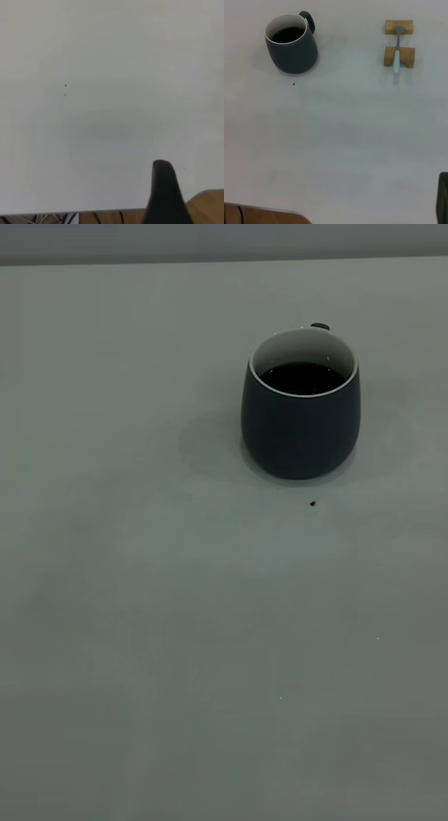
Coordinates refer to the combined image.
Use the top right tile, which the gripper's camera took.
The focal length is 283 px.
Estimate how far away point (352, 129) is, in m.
0.523
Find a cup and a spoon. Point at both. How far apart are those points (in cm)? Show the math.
Cup: at (293, 52), depth ≈ 54.1 cm
Spoon: at (397, 61), depth ≈ 56.9 cm
Difference across the image ≈ 20.0 cm
Depth difference = 56.9 - 54.1 = 2.8 cm
Total distance = √(difference across the image² + depth difference²) = √(20.0² + 2.8²) = 20.2 cm
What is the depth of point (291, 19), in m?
0.566
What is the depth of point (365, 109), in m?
0.545
